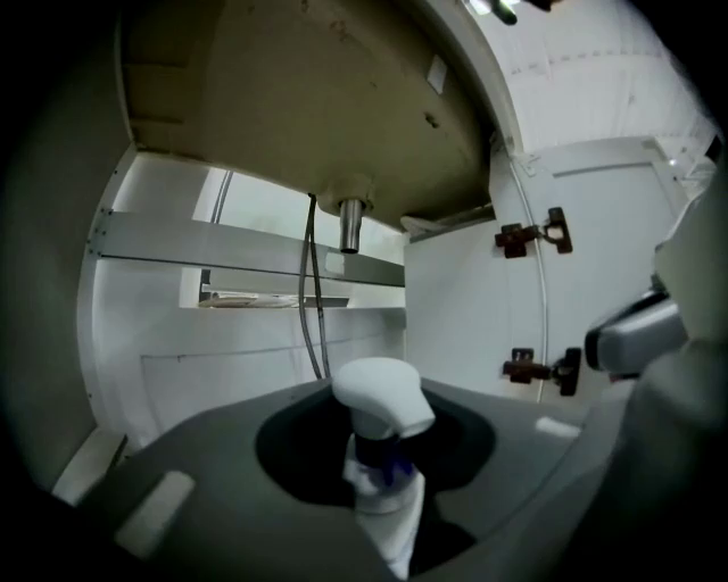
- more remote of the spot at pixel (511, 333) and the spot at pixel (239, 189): the spot at pixel (239, 189)
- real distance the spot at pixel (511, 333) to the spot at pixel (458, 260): 13.6cm
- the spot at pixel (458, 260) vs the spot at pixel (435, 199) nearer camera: the spot at pixel (458, 260)
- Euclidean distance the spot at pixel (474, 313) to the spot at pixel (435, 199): 23.3cm
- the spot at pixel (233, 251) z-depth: 28.1cm
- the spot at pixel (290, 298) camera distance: 56.0cm
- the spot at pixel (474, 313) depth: 23.6cm
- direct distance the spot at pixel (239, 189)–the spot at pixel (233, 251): 37.5cm
